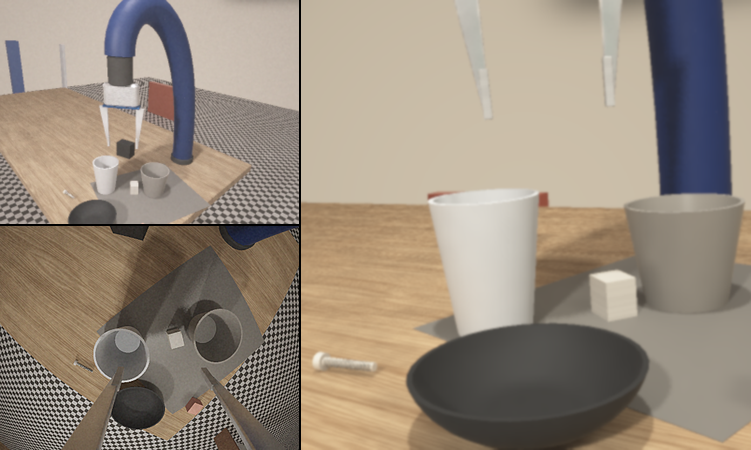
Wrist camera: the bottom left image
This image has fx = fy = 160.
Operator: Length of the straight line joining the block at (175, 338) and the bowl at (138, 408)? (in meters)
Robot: 0.185 metres
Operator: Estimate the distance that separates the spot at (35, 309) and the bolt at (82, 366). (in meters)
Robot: 0.166 metres
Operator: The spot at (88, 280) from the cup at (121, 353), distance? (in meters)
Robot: 0.155 metres
